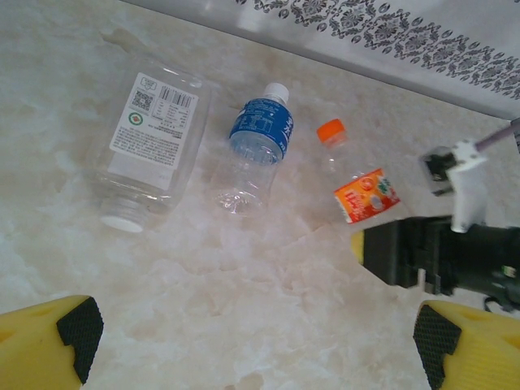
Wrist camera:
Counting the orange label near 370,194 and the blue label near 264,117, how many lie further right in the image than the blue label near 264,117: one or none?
one

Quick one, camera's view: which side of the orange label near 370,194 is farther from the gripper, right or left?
right

